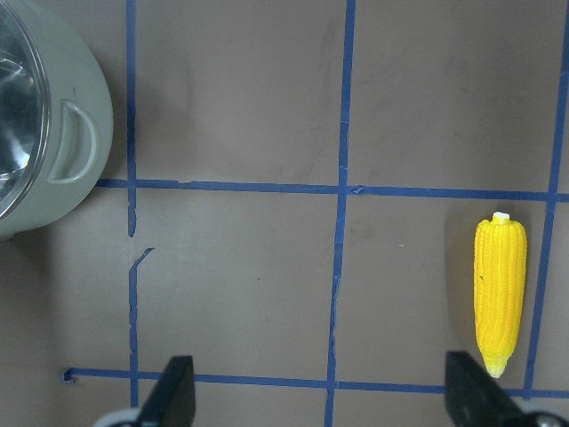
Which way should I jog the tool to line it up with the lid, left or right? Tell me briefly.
Left, that's it.

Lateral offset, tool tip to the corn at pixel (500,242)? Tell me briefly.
Roughly 208 millimetres right.

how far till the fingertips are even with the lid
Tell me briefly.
About 274 millimetres along the axis.

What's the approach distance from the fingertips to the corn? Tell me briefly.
270 millimetres more.

